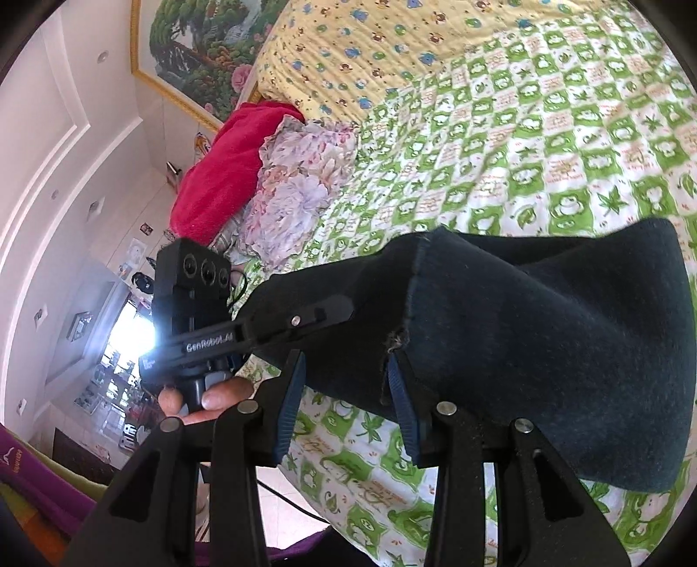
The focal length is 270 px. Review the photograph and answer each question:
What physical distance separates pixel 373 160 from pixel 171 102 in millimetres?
1459

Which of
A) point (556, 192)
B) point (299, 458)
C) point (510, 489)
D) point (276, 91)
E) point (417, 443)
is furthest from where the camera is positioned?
point (276, 91)

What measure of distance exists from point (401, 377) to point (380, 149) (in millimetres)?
509

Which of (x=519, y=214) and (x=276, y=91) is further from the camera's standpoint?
(x=276, y=91)

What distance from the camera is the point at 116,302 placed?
2854 millimetres

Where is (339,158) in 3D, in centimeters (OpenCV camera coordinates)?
(-1.8, -29.5, 55.8)

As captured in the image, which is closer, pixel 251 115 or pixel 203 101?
pixel 251 115

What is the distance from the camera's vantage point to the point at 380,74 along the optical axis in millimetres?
445

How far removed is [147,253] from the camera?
86.95 inches

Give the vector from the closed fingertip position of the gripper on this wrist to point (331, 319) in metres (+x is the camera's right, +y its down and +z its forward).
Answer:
(-0.010, -0.018, 0.035)

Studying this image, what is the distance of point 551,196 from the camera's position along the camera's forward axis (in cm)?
15.9

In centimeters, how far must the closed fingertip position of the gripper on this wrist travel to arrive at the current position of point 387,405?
4.5

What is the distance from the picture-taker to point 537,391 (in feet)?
0.287

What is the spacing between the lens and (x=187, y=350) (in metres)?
0.137

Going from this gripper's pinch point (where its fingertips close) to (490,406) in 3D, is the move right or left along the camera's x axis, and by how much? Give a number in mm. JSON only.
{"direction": "right", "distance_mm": 62}

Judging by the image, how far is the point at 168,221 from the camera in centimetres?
231.5

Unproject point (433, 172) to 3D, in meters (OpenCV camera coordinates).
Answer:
(0.111, -0.149, 0.311)

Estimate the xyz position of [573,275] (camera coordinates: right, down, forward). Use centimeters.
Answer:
(11.6, -0.7, 10.1)

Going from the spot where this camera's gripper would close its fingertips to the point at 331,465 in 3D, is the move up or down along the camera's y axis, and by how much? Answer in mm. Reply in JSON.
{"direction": "down", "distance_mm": 97}

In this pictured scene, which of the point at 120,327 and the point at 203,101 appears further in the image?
the point at 120,327

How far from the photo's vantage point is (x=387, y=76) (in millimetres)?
444

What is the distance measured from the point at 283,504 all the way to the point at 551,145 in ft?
5.418

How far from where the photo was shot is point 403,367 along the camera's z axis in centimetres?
10.1

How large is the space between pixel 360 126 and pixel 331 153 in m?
0.104

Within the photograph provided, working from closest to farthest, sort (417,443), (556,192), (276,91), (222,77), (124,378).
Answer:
1. (417,443)
2. (556,192)
3. (276,91)
4. (222,77)
5. (124,378)

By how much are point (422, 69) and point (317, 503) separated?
27.37 inches

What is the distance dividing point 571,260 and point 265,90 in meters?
0.849
